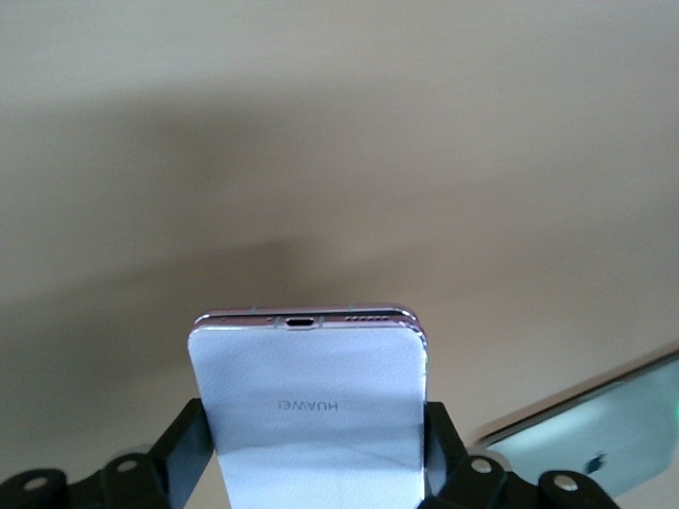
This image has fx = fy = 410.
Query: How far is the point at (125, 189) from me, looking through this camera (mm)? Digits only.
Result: 217
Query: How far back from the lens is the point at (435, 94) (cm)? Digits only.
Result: 25.4
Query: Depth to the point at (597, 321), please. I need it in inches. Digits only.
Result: 16.0
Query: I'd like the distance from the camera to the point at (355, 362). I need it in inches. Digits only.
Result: 5.1
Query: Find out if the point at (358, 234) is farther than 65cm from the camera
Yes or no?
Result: no
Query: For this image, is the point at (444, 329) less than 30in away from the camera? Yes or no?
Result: yes
